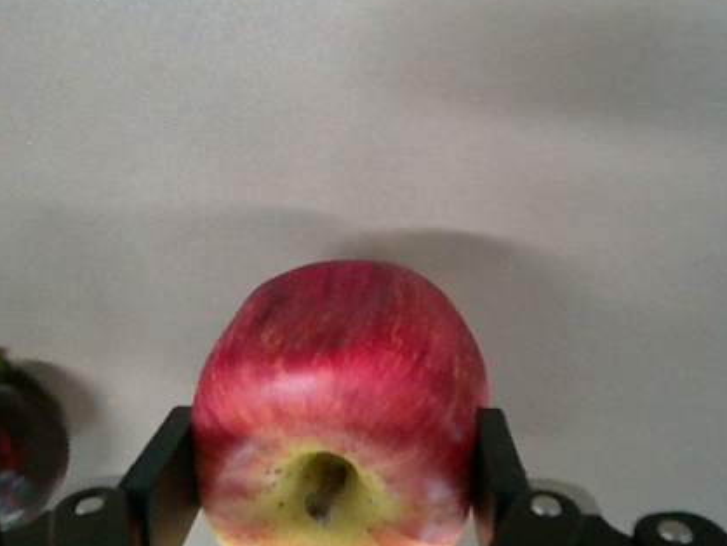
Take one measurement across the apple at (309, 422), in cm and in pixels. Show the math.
Actual span ≈ 5.8 cm
Endpoints: (193, 403), (471, 449)
Span in the image = √((471 − 193)² + (449 − 403)²) = 282 px
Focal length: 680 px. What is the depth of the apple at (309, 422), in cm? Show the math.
Distance from the camera = focal length × actual span ÷ span in the image = 680 × 5.8 ÷ 282 = 14.0 cm
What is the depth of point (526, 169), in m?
0.19
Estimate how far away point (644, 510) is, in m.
0.22
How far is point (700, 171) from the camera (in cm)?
18.6
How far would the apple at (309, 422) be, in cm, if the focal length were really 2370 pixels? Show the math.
Distance from the camera = focal length × actual span ÷ span in the image = 2370 × 5.8 ÷ 282 = 48.7 cm
